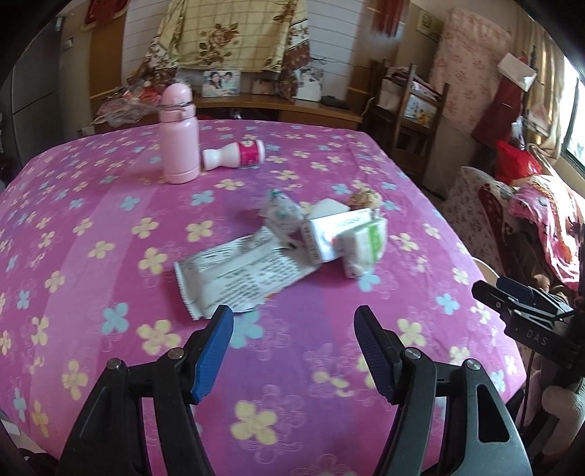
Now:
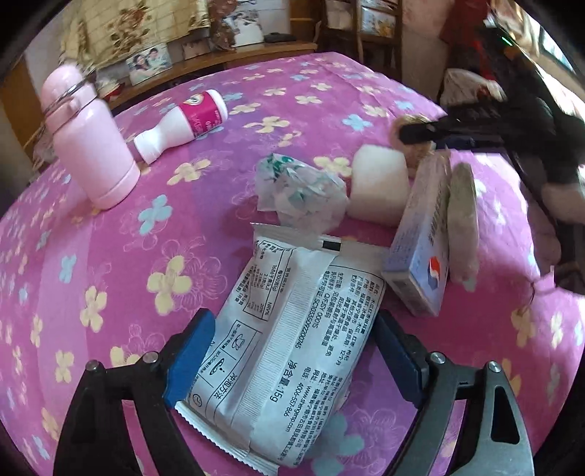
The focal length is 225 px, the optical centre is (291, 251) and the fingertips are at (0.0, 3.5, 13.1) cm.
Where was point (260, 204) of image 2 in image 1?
[260, 213]
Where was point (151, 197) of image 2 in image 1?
[203, 188]
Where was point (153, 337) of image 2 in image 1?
[180, 249]
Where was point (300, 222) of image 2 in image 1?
[278, 226]
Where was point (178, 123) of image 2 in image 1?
[233, 153]
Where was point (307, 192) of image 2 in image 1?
[285, 212]
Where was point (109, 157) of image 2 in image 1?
[189, 155]
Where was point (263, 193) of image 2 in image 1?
[264, 208]
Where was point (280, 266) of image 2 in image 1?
[264, 238]
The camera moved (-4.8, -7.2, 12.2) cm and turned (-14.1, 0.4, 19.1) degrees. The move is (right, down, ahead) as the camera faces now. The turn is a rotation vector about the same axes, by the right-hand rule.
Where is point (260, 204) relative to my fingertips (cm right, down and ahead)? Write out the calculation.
In image 1: (260, 213)
Lens distortion: small
Without the rotation = (260, 213) rotated by (14.1, -0.4, -19.1) degrees = (235, 167)
Disparity in y = 167 - 204 = -37 px
Pixels from centre = 167 - 251 = -84 px
Depth = (focal length * move down - pixels from centre * move ahead) / disparity = (225 * (-7.2) - (-84) * 12.2) / (-37) = (-1620 - (-1024.8)) / (-37) = -595.2 / (-37) = 16.1 cm
Right of the camera = (x - centre x) * depth / focal length = (260 - 291) * 16.1 / 225 = -2.2 cm
Down from the camera = (y - centre y) * depth / focal length = (204 - 251) * 16.1 / 225 = -3.4 cm
Offset = (right, down, depth) - fingertips = (-2.2, -3.4, 16.1) - (0.0, 3.5, 13.1) = (-2.2, -6.9, 3.0) cm
Between the fingers? no
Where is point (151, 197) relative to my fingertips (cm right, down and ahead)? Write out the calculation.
In image 1: (203, 188)
Lens distortion: too large to triangulate
Depth by eye: about 18.1 cm
Right of the camera: about -13.5 cm
Down from the camera: about -5.2 cm
Offset = (right, down, depth) - fingertips = (-13.5, -5.2, 18.1) - (0.0, 3.5, 13.1) = (-13.5, -8.7, 5.0) cm
Between the fingers? no
